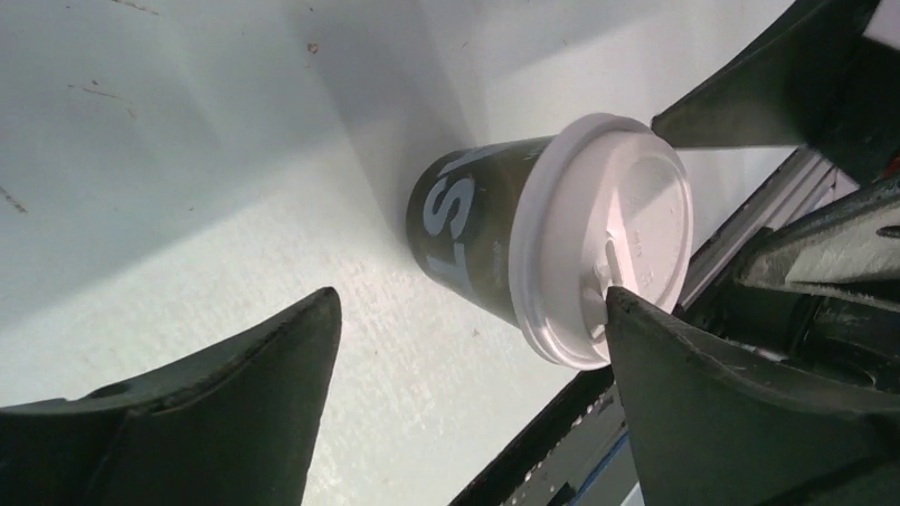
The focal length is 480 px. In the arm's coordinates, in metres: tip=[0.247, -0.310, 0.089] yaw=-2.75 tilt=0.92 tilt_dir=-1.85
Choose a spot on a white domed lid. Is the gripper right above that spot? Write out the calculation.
White domed lid: pixel (609, 249)
Where the gripper would land: (356, 252)
Error right in the image ≈ 0.036 m
Error up in the image ≈ 0.013 m
Image right, in the arm's axes = (cos(yaw), sin(yaw)) = (cos(-2.75), sin(-2.75)) = (-0.924, -0.382)
Image up, in the arm's axes = (-sin(yaw), cos(yaw)) = (0.382, -0.924)
Move = error right * image right + error up * image up = 0.036 * (-0.924, -0.382) + 0.013 * (0.382, -0.924) = (-0.028, -0.026) m
Goal = tip + move = (0.247, -0.310) + (-0.028, -0.026) = (0.219, -0.336) m
Distance to move = sqrt((-0.028)^2 + (-0.026)^2) = 0.038 m
Lined up (within 0.02 m)? 0.038 >= 0.02, so no
